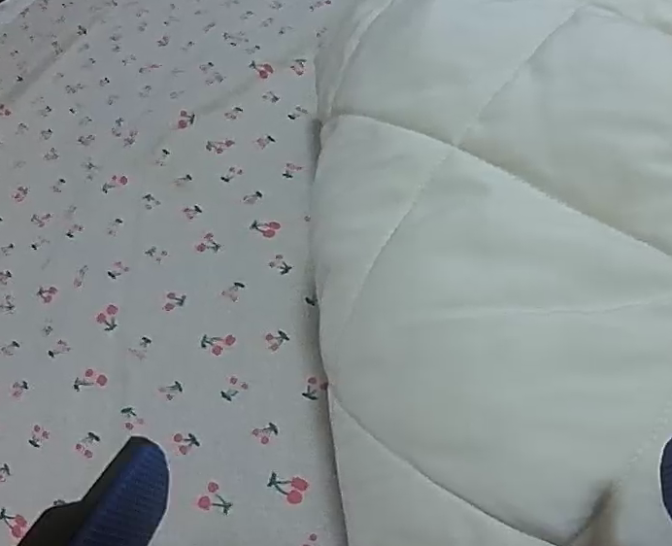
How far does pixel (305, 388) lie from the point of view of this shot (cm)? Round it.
29 centimetres
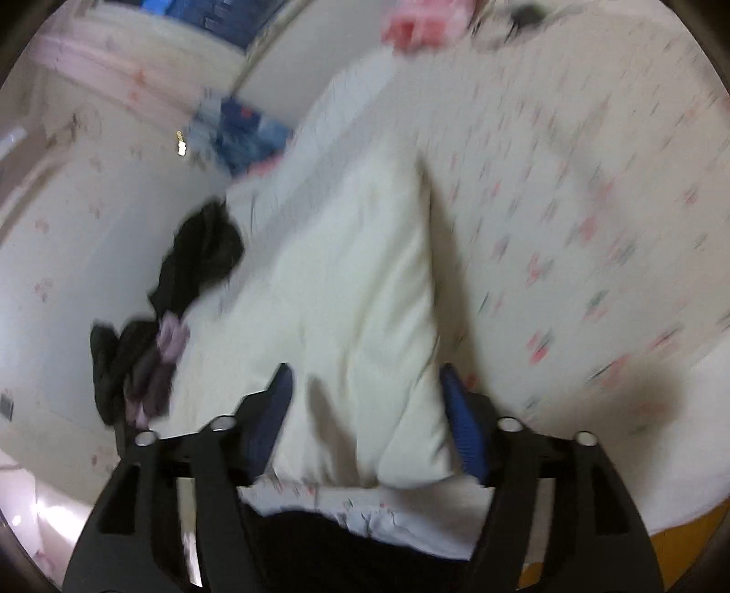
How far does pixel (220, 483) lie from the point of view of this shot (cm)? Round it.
5 centimetres
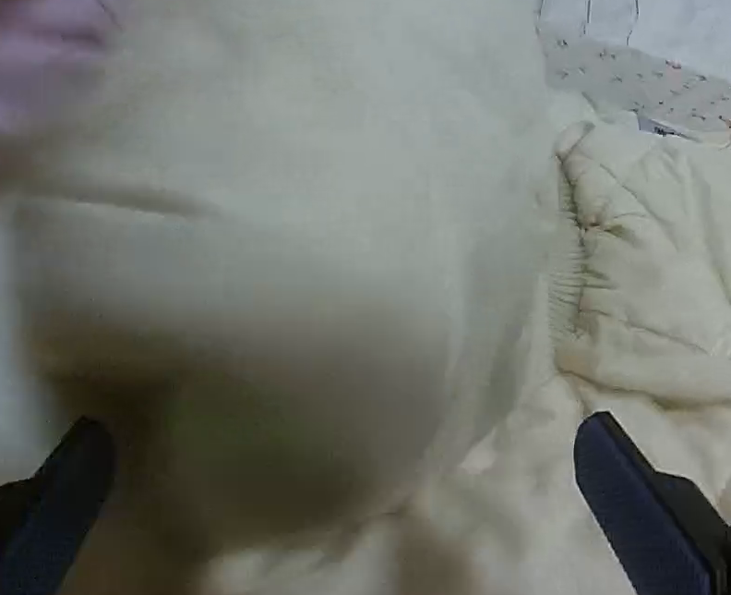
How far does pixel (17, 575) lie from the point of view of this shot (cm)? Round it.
7 centimetres
